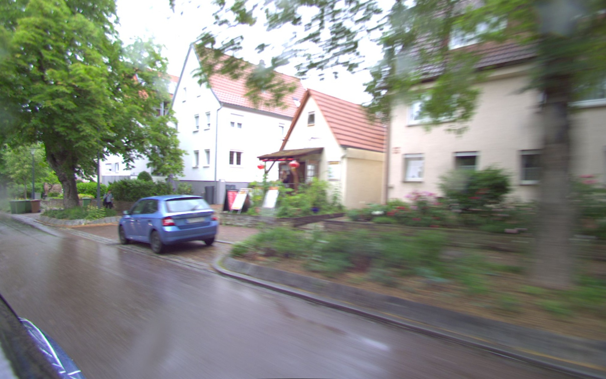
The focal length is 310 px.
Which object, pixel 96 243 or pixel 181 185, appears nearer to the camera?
pixel 96 243

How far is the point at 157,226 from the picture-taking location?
790 centimetres

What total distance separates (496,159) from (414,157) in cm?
279

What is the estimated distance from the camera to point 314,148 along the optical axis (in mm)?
15048

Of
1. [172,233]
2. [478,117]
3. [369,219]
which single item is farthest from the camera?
[478,117]

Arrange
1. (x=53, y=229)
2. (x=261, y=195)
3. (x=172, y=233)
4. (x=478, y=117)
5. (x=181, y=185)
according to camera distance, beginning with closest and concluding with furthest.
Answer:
(x=172, y=233) < (x=478, y=117) < (x=261, y=195) < (x=53, y=229) < (x=181, y=185)

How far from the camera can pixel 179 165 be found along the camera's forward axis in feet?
60.1

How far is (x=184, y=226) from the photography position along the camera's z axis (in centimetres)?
795

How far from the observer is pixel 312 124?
50.8ft

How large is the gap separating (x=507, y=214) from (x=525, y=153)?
3.45 meters

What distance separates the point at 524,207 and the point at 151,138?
54.5ft

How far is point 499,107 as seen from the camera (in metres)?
10.4

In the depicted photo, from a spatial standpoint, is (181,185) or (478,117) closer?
(478,117)

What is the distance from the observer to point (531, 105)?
981cm

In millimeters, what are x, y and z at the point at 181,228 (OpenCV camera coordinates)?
(-2950, 977, 7950)

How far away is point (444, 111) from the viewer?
829 centimetres

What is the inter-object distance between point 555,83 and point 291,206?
8832 mm

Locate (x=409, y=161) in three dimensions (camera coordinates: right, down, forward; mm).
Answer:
(4495, -1046, 12735)

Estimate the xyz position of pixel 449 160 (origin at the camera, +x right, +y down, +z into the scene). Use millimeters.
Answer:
(5485, -973, 11433)

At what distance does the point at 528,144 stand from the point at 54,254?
45.5ft

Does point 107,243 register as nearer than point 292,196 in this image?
Yes

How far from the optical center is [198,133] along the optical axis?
22802 millimetres

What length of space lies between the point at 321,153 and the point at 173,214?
334 inches
